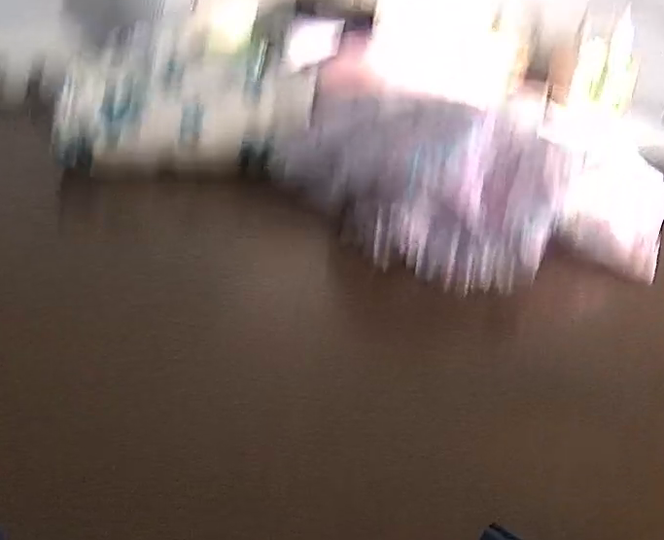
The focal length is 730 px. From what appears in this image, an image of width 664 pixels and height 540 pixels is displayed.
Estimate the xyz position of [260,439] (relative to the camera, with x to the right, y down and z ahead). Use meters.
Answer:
(-0.024, 0.057, 0.238)

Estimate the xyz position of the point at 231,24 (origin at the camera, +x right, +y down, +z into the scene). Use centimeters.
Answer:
(-8.5, -22.4, 62.5)

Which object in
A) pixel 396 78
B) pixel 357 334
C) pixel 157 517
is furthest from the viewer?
pixel 396 78

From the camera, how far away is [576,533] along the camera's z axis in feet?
0.70

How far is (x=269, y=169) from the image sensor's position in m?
0.44

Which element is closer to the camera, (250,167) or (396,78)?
(250,167)

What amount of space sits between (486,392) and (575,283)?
12.5 centimetres

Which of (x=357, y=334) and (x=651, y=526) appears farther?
(x=357, y=334)

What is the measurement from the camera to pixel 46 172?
42.8 cm

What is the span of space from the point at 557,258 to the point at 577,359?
0.333ft

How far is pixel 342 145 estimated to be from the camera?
40.4 cm

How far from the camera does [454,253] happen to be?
13.97 inches

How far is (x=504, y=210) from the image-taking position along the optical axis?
35.7cm

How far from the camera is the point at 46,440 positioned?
8.78 inches

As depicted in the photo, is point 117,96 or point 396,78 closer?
point 117,96

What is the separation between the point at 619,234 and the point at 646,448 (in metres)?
0.17

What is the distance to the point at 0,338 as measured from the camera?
0.27 m

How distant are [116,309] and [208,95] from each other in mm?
177

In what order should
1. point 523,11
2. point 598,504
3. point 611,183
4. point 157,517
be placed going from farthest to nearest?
point 523,11
point 611,183
point 598,504
point 157,517

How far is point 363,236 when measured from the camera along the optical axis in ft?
1.26

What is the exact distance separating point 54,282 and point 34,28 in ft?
1.26

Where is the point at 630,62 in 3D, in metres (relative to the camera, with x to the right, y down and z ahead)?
(0.257, -0.181, 0.563)

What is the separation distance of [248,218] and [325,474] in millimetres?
195
